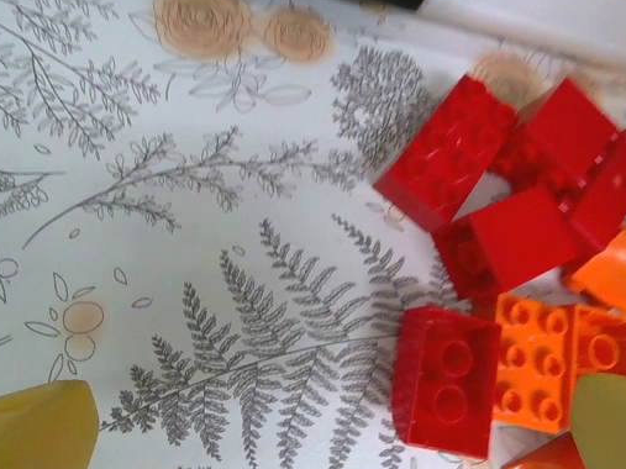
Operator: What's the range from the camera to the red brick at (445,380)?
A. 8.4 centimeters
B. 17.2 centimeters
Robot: B
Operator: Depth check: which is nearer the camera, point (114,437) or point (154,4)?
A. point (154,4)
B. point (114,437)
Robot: B
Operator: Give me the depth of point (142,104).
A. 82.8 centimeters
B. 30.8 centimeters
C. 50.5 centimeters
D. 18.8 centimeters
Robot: D
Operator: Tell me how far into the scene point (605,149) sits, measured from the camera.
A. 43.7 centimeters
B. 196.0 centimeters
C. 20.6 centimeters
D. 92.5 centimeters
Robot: C
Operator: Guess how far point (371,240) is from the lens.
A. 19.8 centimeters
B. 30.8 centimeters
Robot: A
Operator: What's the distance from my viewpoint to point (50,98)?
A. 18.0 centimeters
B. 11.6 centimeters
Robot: A
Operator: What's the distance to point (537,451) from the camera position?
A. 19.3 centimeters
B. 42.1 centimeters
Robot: A
